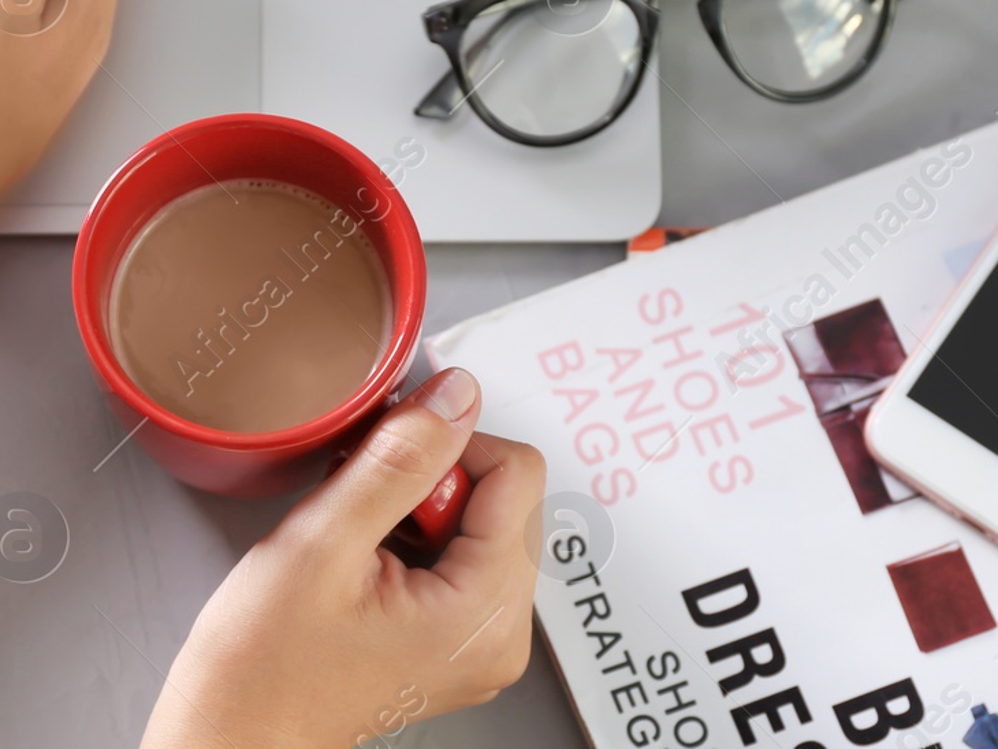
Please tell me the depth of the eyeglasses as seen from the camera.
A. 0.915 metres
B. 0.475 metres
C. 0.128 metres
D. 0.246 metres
B
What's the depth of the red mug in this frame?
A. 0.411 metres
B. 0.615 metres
A
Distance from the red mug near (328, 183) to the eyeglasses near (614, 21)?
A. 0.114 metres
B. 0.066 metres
A
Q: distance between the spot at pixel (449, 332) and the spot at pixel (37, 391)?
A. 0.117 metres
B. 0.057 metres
A
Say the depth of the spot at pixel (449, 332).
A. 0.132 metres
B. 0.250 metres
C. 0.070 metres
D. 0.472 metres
D
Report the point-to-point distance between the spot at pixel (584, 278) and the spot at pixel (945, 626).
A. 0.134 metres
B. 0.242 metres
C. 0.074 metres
A
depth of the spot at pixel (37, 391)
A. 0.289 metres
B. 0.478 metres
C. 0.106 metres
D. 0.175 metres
B
